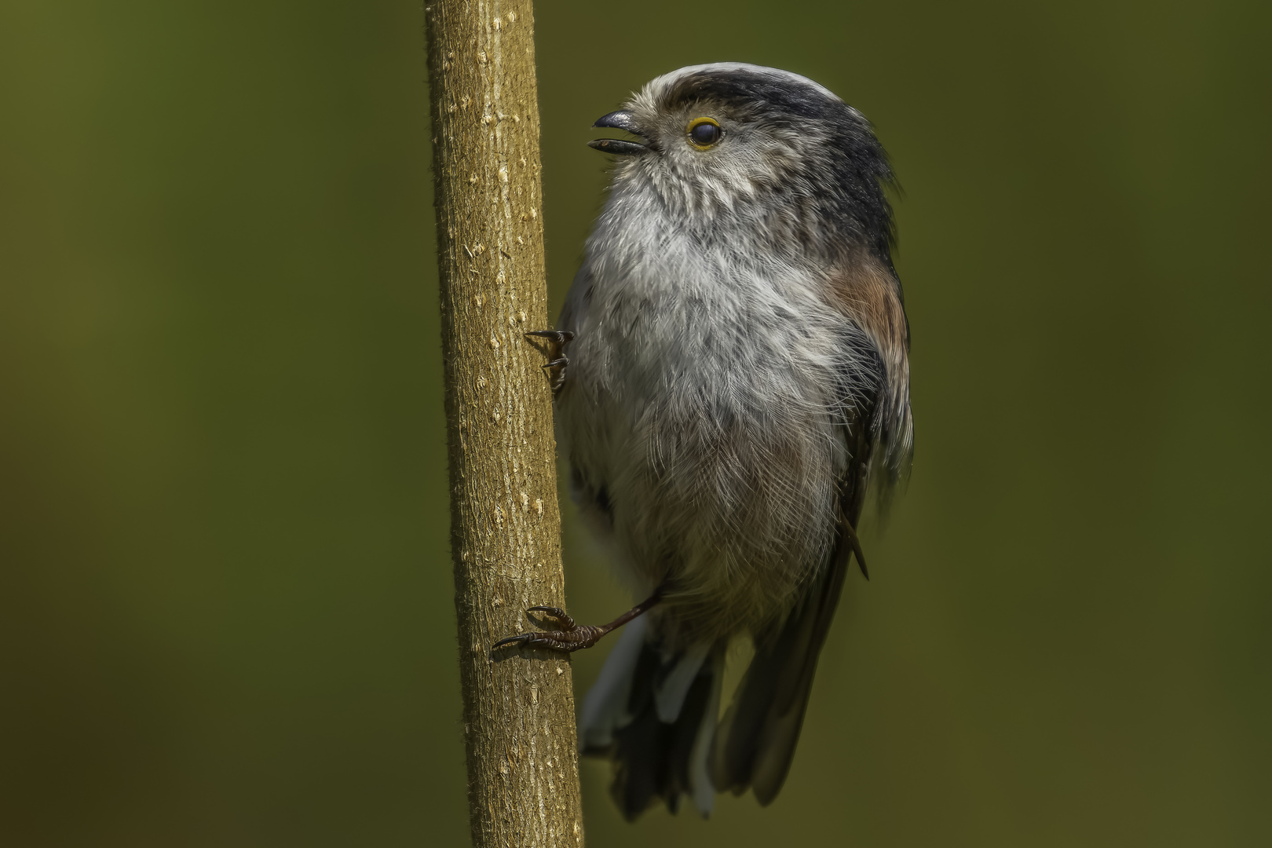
The vector from the spot at (769, 98) to the bird @ (724, 414) has a length of 0.040 m.
The vector from the spot at (700, 504) to the spot at (490, 308) has a length of 0.047 m.
The range from the camera to the spot at (769, 98) is 0.165 m.
The estimated depth of the bird from the camera is 0.157 m.
In this image, the depth of the spot at (784, 352) is roughly 0.158 m.
Along the camera's viewing axis, the spot at (490, 308) is 0.129 m out.
